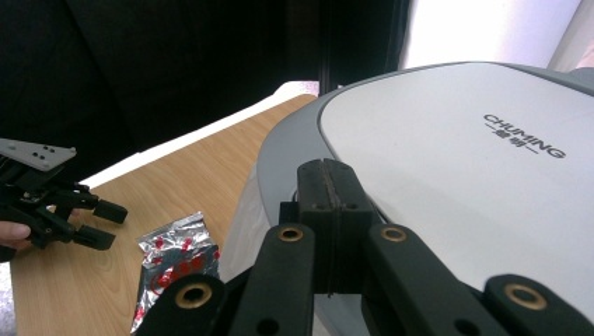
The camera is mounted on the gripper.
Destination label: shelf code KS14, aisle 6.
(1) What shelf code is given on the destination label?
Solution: The shelf code on the label is KS14.
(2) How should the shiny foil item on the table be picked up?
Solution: Grip it gently by an edge so the thin foil doesn't tear or get crushed.
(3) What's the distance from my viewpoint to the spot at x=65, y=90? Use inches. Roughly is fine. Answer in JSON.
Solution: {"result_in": 40}
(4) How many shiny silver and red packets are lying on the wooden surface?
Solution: There is one shiny silver and red packet on the wooden surface.
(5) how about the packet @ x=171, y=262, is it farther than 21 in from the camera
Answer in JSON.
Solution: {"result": false}
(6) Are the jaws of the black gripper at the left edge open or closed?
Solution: Open, with a gap between them
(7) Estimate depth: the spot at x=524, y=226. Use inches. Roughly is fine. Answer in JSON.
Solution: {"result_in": 4}
